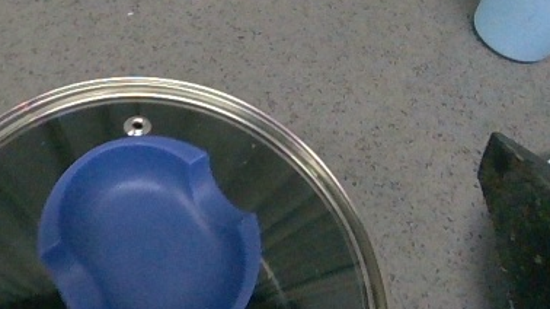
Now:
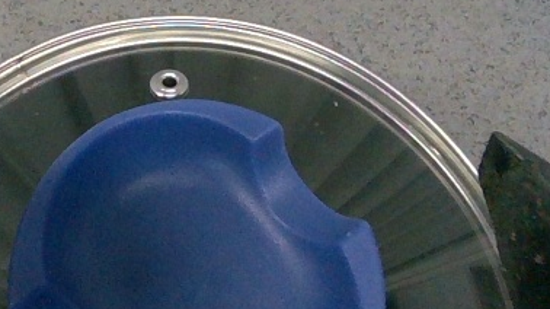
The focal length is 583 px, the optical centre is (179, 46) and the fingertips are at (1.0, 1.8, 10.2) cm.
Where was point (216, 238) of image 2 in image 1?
[163, 221]
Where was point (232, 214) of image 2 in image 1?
[173, 207]
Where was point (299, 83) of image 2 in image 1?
[232, 131]
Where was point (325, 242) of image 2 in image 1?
[229, 226]
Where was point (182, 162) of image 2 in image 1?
[144, 175]
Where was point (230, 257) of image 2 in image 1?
[171, 232]
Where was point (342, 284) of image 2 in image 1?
[236, 250]
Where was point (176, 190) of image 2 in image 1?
[140, 192]
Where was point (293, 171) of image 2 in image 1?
[213, 182]
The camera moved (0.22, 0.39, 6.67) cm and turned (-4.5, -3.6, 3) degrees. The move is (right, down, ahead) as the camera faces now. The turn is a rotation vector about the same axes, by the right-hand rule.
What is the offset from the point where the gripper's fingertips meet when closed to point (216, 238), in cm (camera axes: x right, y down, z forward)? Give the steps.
Match in image 1: (163, 221)
Lens distortion: small
Corrected for the turn = (163, 221) rotated by (4.5, 3.6, -3) degrees = (207, 172)
Disparity in y = 172 - 238 = -66 px
Pixels from centre = 172 - 46 = 126 px
Depth = (focal length × move down - pixels from centre × move ahead) / disparity = (583 × 0.39 - 126 × 6.67) / (-66) = (227.37 - 840.42) / (-66) = -613.05 / (-66) = 9.3 cm
Right of the camera = (x - centre x) × depth / focal length = (216 - 179) × 9.3 / 583 = 0.6 cm
Down from the camera = (y - centre y) × depth / focal length = (238 - 46) × 9.3 / 583 = 3.1 cm
From the fingertips = (right, down, depth) - fingertips = (0.6, 3.1, 9.3) - (1.0, 1.8, 10.2) = (-0.4, 1.3, -0.9) cm
Would the fingertips close on that exact spot? yes
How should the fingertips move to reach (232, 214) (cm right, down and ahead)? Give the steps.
Match in image 1: (173, 207)
Lens distortion: small
Corrected for the turn = (173, 207) rotated by (4.5, 3.6, -3) degrees = (217, 158)
Disparity in y = 158 - 214 = -56 px
Pixels from centre = 158 - 46 = 112 px
Depth = (focal length × move down - pixels from centre × move ahead) / disparity = (583 × 0.39 - 112 × 6.67) / (-56) = (227.37 - 747.04) / (-56) = -519.67 / (-56) = 9.3 cm
Right of the camera = (x - centre x) × depth / focal length = (232 - 179) × 9.3 / 583 = 0.8 cm
Down from the camera = (y - centre y) × depth / focal length = (214 - 46) × 9.3 / 583 = 2.7 cm
From the fingertips = (right, down, depth) - fingertips = (0.8, 2.7, 9.3) - (1.0, 1.8, 10.2) = (-0.2, 0.9, -0.9) cm
Would the fingertips close on that exact spot? yes
